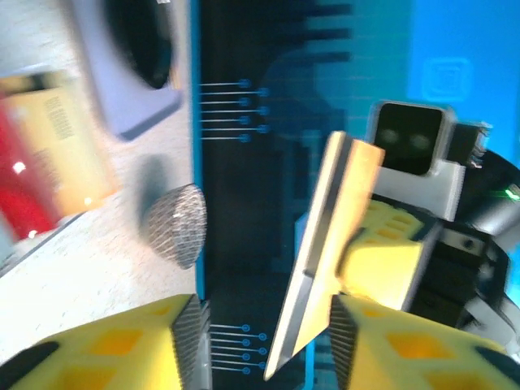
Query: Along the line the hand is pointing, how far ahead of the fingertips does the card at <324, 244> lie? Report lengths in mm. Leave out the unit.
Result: 24
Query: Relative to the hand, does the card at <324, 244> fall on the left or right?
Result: right
